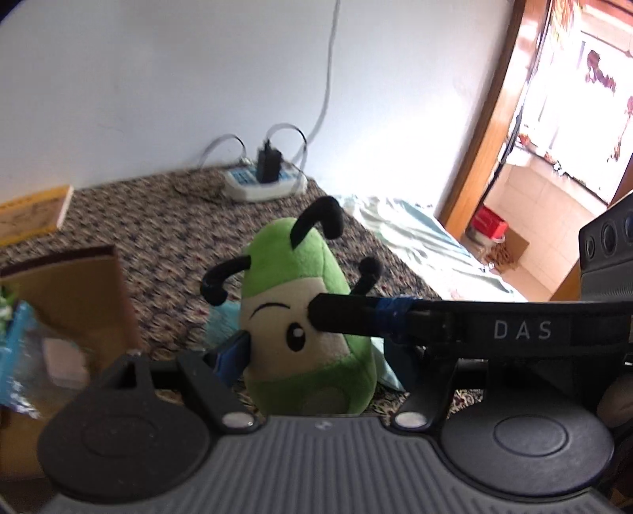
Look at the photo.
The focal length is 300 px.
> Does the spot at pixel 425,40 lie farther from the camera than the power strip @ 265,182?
yes
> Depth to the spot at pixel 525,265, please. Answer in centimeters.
225.8 centimeters
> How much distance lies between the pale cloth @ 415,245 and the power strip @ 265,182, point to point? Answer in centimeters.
46.7 centimeters
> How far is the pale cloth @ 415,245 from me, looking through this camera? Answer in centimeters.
81.6 centimeters
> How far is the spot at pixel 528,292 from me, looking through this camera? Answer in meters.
2.039 meters
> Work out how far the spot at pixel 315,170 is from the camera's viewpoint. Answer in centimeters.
87.8 centimeters
